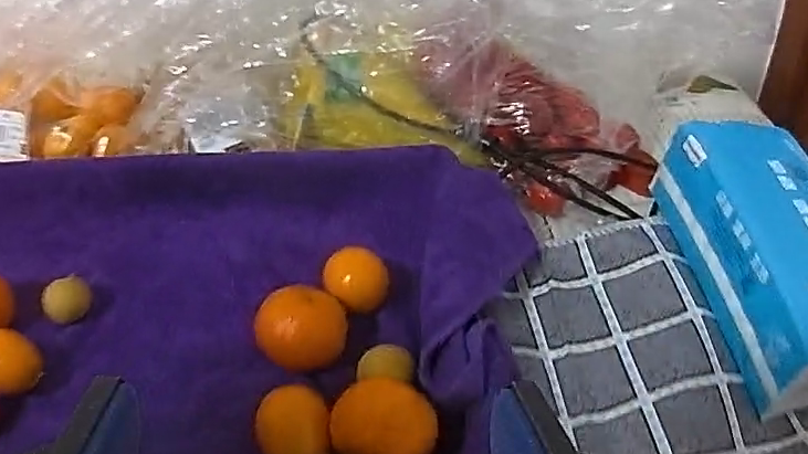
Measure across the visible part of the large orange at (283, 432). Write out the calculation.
True span ≈ 3.1 cm
Opposite edges: (254, 434), (328, 430)
Apparent span = √((328 − 254)² + (434 − 430)²) = 74 px
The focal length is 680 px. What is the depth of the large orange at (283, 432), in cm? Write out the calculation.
Depth = focal length × true span / apparent span = 680 × 3.1 / 74 = 28.5 cm
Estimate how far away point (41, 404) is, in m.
0.308
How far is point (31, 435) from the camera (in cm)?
29.5
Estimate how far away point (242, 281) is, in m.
0.362
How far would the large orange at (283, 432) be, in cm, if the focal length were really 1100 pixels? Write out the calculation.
Depth = focal length × true span / apparent span = 1100 × 3.1 / 74 = 46.1 cm
